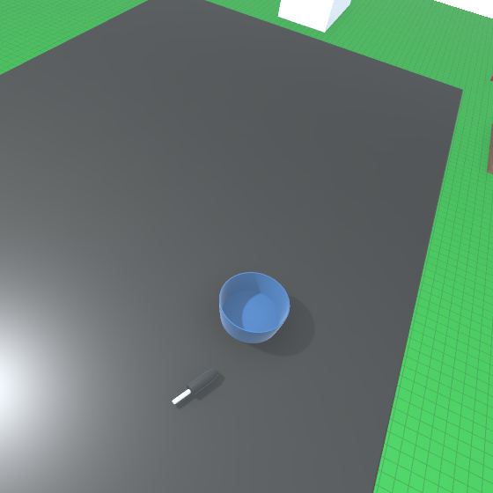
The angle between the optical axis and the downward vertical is 41 degrees.
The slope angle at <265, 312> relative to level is 0 degrees.
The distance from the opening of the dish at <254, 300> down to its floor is 2.7 cm.
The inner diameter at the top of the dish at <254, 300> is 6.8 cm.
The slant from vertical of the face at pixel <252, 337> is 8 degrees.
